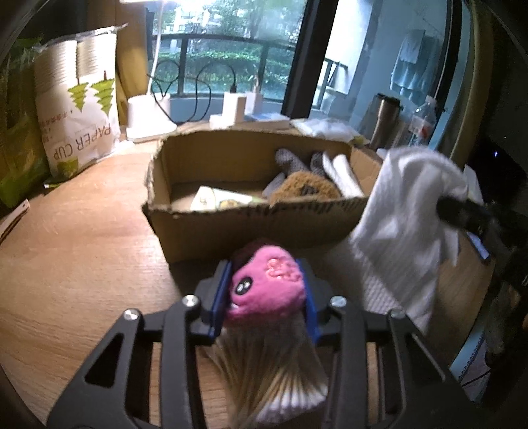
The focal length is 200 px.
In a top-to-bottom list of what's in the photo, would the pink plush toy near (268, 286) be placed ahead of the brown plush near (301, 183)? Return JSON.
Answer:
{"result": "no"}
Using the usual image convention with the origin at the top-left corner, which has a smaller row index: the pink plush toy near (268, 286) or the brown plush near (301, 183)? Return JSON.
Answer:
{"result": "the brown plush"}
